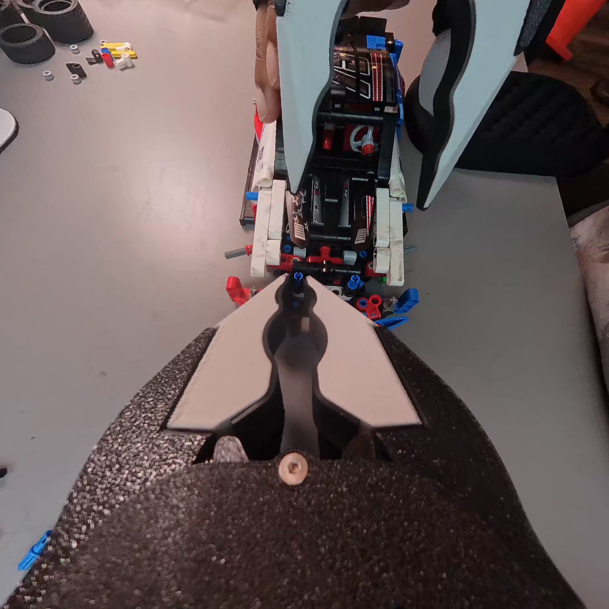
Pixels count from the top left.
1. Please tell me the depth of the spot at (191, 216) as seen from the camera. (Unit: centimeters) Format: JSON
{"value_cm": 20.1}
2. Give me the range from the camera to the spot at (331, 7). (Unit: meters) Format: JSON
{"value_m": 0.094}
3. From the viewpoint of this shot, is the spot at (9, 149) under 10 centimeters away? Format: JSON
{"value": false}
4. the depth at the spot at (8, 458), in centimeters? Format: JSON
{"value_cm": 13.6}
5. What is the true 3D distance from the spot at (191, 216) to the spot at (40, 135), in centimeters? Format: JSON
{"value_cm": 16.3}
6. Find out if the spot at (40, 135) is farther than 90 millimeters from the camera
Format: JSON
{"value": true}
